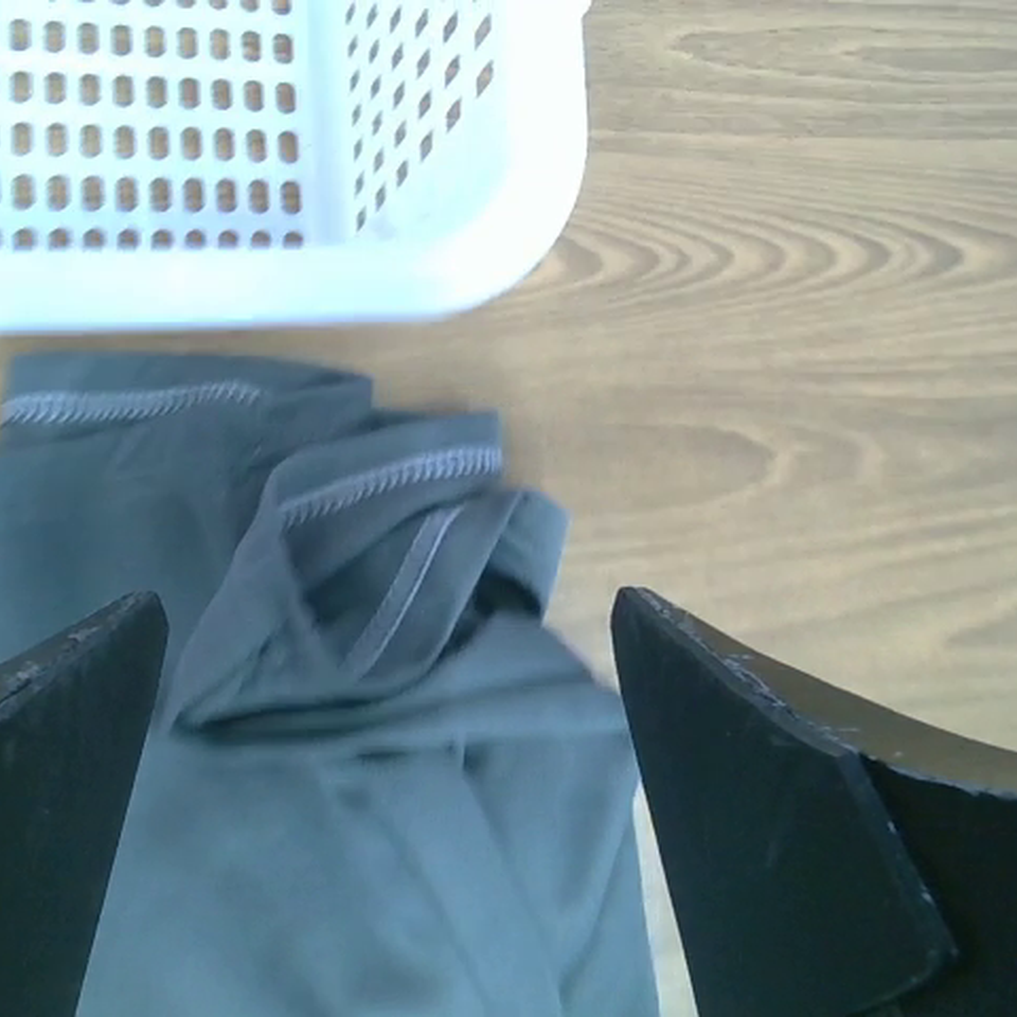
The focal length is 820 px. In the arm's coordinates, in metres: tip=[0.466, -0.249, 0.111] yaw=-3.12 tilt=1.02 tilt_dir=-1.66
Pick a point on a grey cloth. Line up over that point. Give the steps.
Grey cloth: at (380, 821)
Going straight down, the gripper lands at: (341, 604)
Offset right in the picture ≈ 0.013 m
Offset up in the picture ≈ -0.059 m
Picture right, in the arm's axes = (cos(yaw), sin(yaw)) = (cos(-3.12), sin(-3.12)) = (-1.000, -0.022)
Picture up, in the arm's axes = (-sin(yaw), cos(yaw)) = (0.022, -1.000)
Move = offset right × picture right + offset up × picture up = 0.013 × (-1.000, -0.022) + (-0.059) × (0.022, -1.000) = (-0.014, 0.059) m
New position = tip + move = (0.466, -0.249) + (-0.014, 0.059) = (0.452, -0.190) m
Distance to move = √((-0.014)² + 0.059²) = 0.061 m
Already lined up (within 0.02 m)? 0.061 ≥ 0.02, so no
